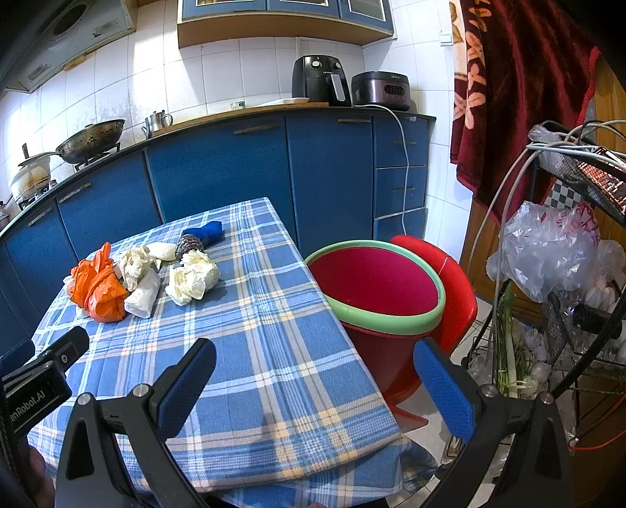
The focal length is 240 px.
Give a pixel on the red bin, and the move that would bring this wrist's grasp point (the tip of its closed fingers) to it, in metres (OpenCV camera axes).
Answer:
[376, 285], offset (0.132, -0.005, 0.368)

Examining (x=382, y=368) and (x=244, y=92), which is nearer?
(x=382, y=368)

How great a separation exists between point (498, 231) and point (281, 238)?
2.962 feet

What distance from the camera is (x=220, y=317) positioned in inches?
9.52

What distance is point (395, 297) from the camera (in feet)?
1.579

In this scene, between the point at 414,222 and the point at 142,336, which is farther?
the point at 414,222

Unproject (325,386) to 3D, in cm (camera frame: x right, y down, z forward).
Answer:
(0.9, 9.0, 17.3)

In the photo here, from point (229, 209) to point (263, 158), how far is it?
0.983 ft

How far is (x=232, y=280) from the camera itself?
298 mm

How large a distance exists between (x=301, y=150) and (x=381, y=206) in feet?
1.590

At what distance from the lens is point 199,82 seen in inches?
31.82

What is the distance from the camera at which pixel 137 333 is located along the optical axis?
0.727 ft

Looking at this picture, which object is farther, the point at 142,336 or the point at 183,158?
the point at 183,158

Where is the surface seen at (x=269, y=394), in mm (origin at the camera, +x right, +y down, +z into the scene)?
(-34, 97, 168)

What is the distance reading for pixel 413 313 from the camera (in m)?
0.442

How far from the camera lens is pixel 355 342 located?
297 mm

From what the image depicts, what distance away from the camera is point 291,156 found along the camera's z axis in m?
0.761

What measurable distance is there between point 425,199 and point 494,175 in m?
0.542
